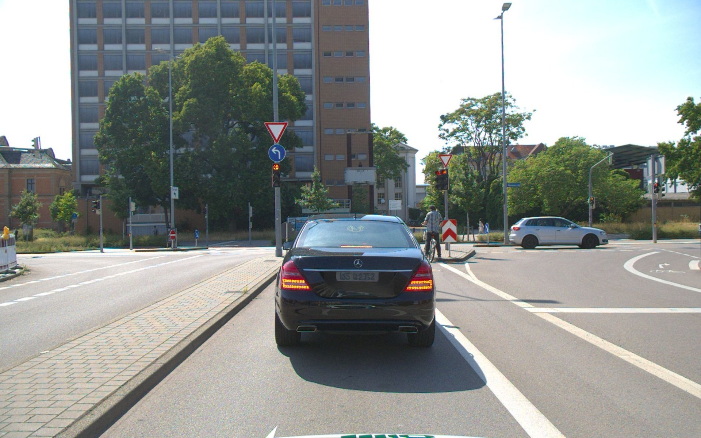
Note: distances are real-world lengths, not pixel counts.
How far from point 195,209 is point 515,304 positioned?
5235 centimetres

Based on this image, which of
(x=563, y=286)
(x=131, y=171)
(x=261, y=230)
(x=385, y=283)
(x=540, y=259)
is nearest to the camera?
(x=385, y=283)

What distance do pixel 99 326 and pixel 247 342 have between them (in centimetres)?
257

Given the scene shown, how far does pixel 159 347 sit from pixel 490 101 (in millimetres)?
69679

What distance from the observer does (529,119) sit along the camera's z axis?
78895mm

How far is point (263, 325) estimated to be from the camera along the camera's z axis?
8200 mm

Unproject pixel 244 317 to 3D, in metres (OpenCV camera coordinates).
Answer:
(-1.67, 1.46, 8.81)

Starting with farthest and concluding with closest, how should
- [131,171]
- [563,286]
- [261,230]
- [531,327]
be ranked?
[261,230] > [131,171] > [563,286] > [531,327]

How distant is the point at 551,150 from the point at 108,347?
169ft

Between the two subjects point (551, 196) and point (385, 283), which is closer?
point (385, 283)

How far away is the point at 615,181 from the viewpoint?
52529 millimetres

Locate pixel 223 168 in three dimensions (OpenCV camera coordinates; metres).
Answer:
(-14.11, -4.74, 62.77)

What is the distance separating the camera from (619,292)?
12.0 m

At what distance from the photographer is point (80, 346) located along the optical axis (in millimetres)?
6302

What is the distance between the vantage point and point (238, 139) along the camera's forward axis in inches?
2272

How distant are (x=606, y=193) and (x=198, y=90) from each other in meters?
40.0

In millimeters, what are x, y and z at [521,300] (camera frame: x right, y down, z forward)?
(3034, 1495, 10828)

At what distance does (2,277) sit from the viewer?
1659cm

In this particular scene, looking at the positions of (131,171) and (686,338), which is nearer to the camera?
(686,338)

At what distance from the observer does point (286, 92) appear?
6622 centimetres

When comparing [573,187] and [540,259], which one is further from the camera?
[573,187]

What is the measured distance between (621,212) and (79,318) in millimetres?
62315

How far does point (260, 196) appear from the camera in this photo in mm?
62706
